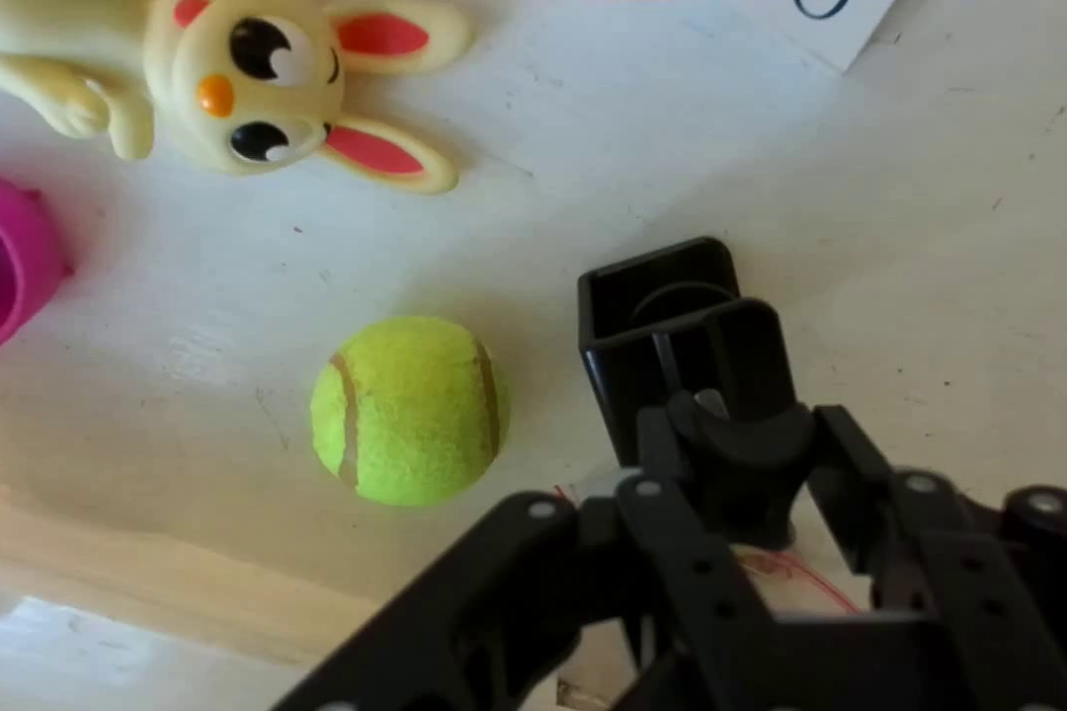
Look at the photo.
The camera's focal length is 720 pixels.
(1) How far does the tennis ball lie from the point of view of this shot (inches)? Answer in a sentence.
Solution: From where the picture was taken, the tennis ball is about 8.3in away.
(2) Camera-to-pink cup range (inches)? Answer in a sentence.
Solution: The camera depth at the pink cup is 8.8in.
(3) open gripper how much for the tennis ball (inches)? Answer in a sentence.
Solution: For the tennis ball, the width is 2.3in.
